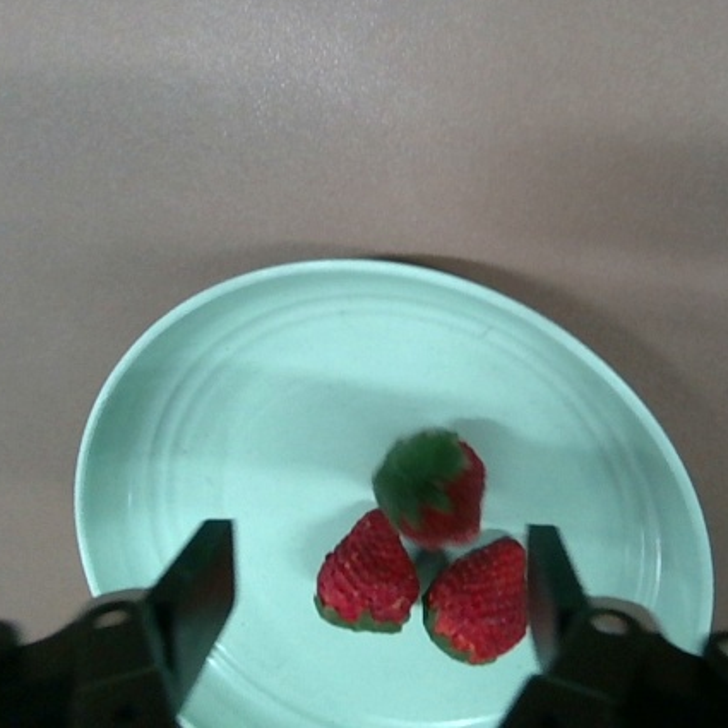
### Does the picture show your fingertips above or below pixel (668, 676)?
above

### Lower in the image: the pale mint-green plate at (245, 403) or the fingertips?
the fingertips

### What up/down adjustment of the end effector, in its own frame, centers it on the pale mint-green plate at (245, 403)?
up by 31 millimeters

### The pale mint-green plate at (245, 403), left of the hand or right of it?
left

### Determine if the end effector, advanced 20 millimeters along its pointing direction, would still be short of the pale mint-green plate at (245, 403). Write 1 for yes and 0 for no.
1

